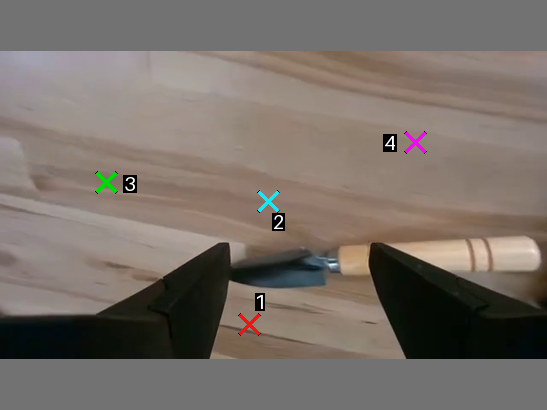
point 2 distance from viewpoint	15.9 cm
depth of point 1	21.7 cm
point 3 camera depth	17.0 cm
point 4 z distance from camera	13.1 cm
